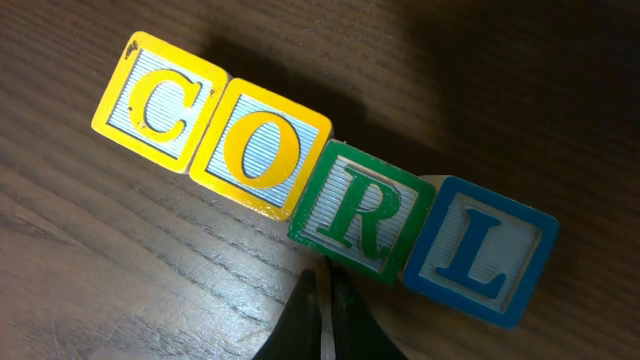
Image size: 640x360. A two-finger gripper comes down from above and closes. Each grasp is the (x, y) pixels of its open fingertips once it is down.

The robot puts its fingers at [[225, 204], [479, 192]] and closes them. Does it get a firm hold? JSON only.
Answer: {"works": false, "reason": "finger_hits_object"}

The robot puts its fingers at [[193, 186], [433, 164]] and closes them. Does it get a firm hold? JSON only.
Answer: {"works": false, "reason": "finger_hits_object"}

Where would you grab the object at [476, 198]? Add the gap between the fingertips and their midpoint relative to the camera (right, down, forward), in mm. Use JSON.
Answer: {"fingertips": [[281, 255], [353, 100]], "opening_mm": 54, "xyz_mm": [0, 0, 103]}

